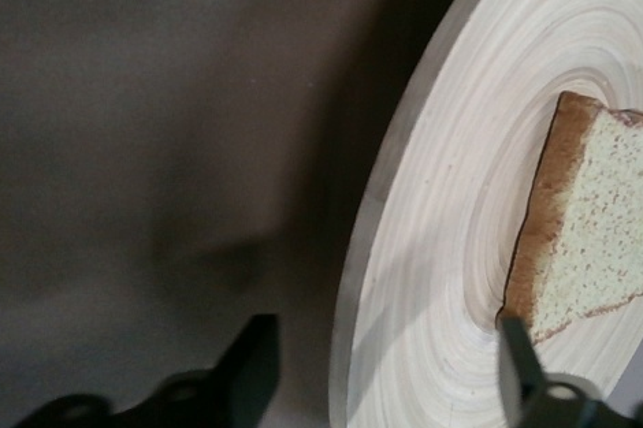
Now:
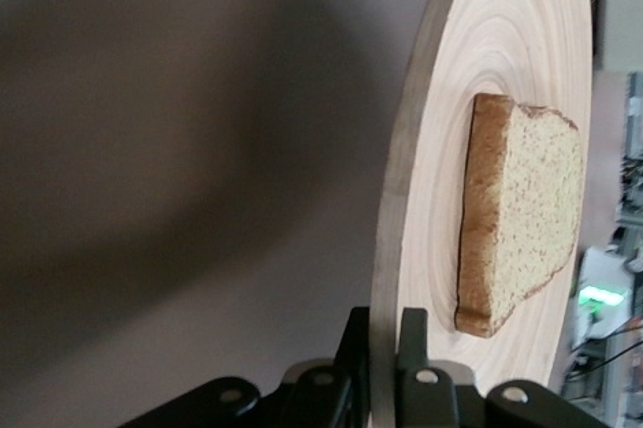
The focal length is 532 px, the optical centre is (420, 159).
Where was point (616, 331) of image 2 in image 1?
out of view
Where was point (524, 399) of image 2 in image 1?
on the gripper
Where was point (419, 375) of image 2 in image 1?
on the gripper
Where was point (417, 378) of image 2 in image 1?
on the gripper
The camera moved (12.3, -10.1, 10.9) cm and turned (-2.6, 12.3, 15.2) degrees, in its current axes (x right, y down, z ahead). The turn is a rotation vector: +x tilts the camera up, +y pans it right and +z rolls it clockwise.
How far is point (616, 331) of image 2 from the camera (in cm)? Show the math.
Match in image 1: out of view, so can't triangulate
Estimated depth: about 115.6 cm
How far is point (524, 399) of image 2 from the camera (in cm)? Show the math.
Match in image 1: it moves with the camera, so can't triangulate
Estimated depth: about 10.9 cm
